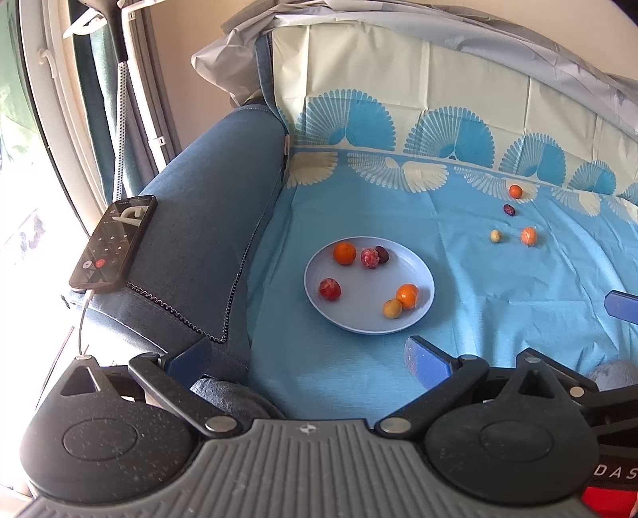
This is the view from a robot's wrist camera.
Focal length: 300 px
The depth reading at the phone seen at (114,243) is 11.4 in.
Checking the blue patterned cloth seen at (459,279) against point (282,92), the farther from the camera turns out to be point (282,92).
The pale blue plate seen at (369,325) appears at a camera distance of 15.8 in.
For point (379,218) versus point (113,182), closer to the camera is point (379,218).
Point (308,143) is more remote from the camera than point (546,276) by 11.1 in.
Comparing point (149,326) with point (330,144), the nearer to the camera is point (149,326).
